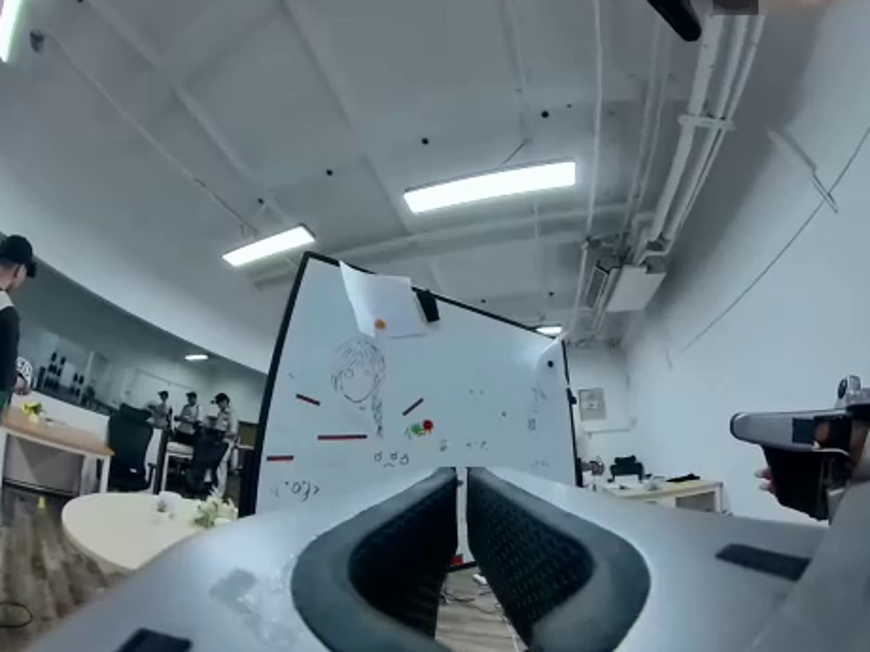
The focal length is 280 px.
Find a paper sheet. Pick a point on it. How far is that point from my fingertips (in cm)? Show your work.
Where the fingertips would meet: pixel (474, 462), depth ≈ 11.0 cm
Paper sheet: pixel (384, 301), depth ≈ 87.7 cm
Ahead = object depth - fingertip depth = 87.7 - 11.0 = 76.7 cm
Right of the fingertips ≈ -22.6 cm
Down from the fingertips ≈ -14.6 cm
Straight-line distance = √(ahead² + right² + down²) = √(76.7² + (-22.6)² + (-14.6)²) = 81.3 cm
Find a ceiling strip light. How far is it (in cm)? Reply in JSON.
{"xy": [553, 174], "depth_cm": 168.0}
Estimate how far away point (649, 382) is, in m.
3.639
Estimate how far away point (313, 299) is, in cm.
75.9
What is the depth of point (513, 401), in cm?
105.9
